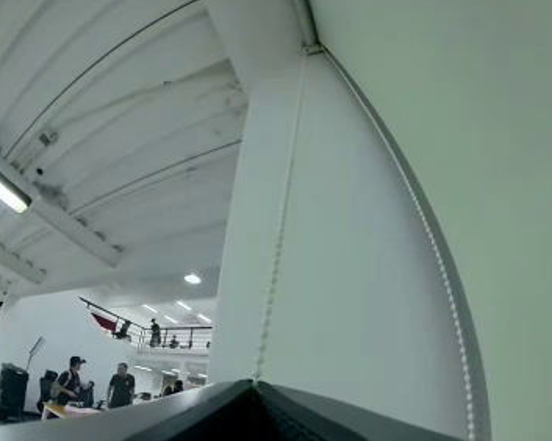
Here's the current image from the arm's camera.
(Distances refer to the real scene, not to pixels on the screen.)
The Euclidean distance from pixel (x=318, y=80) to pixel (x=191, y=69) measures 75.5 centimeters.
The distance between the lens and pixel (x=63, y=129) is 107.6 centimeters.
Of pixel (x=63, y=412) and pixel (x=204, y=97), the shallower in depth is pixel (x=204, y=97).
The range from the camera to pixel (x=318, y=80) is 48.1 centimeters.
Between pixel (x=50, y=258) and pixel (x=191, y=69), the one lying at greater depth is pixel (x=50, y=258).
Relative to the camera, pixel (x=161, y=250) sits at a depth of 187.5 centimeters.
